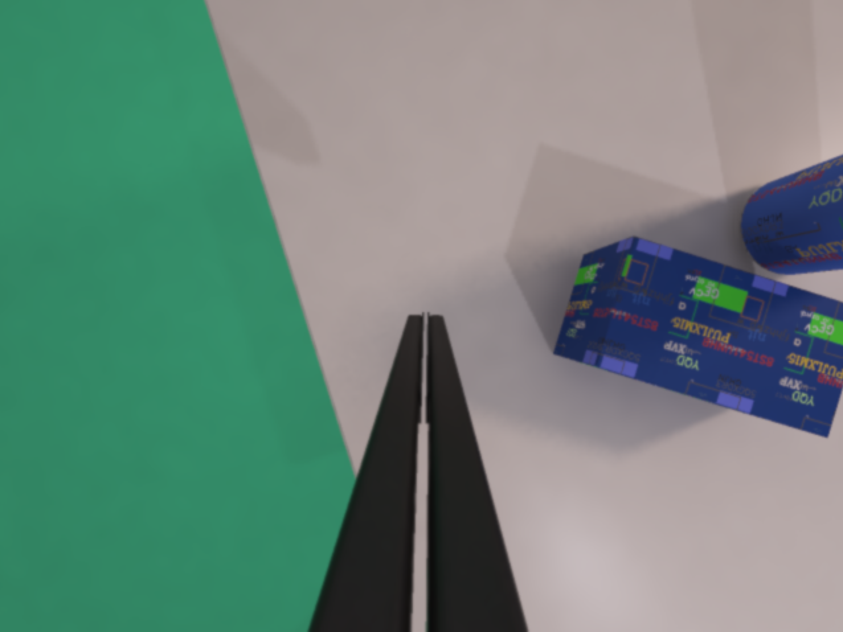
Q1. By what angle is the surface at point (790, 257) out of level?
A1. roughly 90 degrees

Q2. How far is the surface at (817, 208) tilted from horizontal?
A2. roughly 90 degrees

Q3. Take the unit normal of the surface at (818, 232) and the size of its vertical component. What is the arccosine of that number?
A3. roughly 90 degrees

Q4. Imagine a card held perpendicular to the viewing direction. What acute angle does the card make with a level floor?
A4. roughly 1 degree

